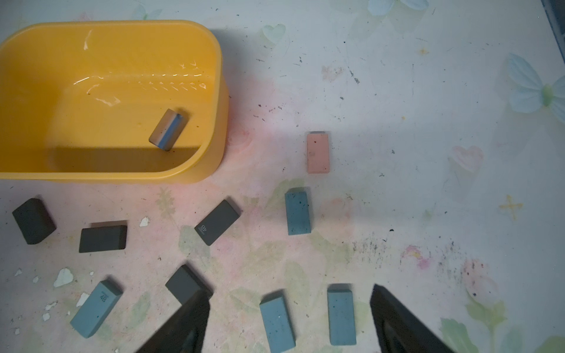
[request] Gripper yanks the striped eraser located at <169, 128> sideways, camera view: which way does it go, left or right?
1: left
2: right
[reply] 2
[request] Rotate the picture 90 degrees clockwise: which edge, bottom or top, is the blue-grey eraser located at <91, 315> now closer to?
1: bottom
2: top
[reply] 2
